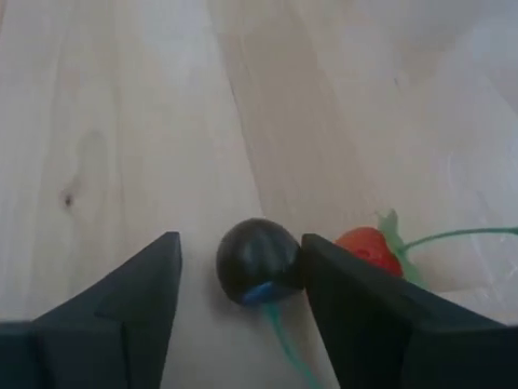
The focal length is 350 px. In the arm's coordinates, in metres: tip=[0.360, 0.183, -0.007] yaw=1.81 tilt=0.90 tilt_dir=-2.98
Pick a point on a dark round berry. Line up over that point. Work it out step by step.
Dark round berry: at (258, 263)
Going straight down, the gripper lands at: (246, 252)
Error right in the image ≈ 0.001 m
Error up in the image ≈ -0.007 m
Image right, in the arm's axes = (cos(yaw), sin(yaw)) = (cos(1.81), sin(1.81)) = (-0.237, 0.972)
Image up, in the arm's axes = (-sin(yaw), cos(yaw)) = (-0.972, -0.237)
Move = error right × image right + error up × image up = 0.001 × (-0.237, 0.972) + (-0.007) × (-0.972, -0.237) = (0.007, 0.003) m
Target = tip + move = (0.360, 0.183) + (0.007, 0.003) = (0.367, 0.186) m
Distance to move = √(0.007² + 0.003²) = 0.008 m
Lined up to begin with (within 0.02 m)? 0.008 < 0.02, so yes
